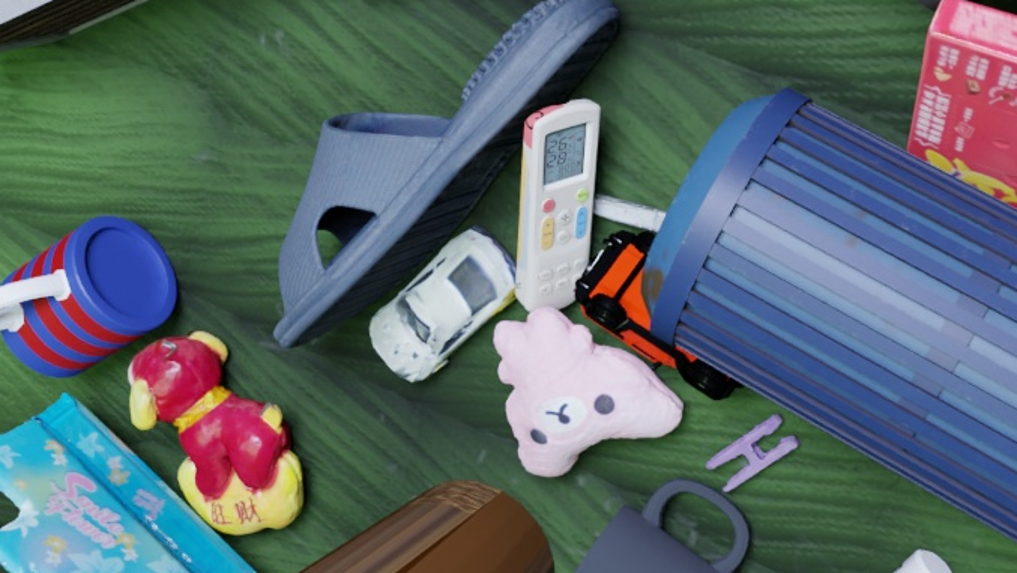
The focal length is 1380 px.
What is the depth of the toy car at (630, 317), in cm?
69.8
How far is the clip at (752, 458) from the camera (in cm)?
72.1
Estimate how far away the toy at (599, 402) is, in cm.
72.8
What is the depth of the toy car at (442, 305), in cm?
76.4
